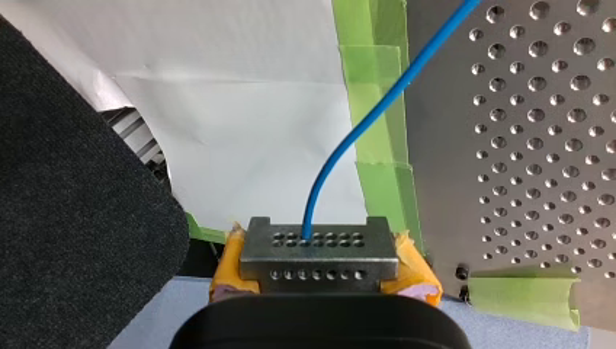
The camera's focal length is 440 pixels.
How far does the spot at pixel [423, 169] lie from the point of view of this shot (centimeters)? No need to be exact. Its depth is about 31 centimeters.
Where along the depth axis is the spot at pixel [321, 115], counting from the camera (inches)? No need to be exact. Its depth is about 13 inches.
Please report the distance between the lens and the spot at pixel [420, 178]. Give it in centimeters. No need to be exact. Around 32 centimeters.
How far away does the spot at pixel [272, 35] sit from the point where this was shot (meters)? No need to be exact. It's about 0.30 meters away.
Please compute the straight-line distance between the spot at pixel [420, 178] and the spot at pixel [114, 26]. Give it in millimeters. roughly 292 millimeters
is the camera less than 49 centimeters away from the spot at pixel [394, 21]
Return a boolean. True
